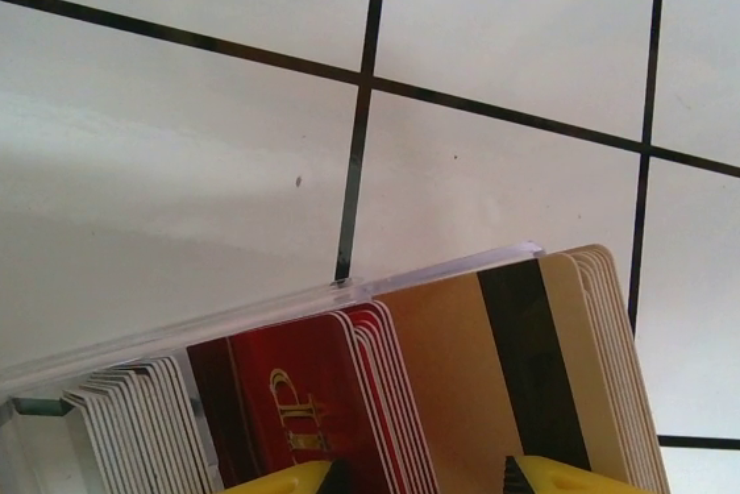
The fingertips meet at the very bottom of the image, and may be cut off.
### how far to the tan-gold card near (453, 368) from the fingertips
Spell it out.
Two centimetres.

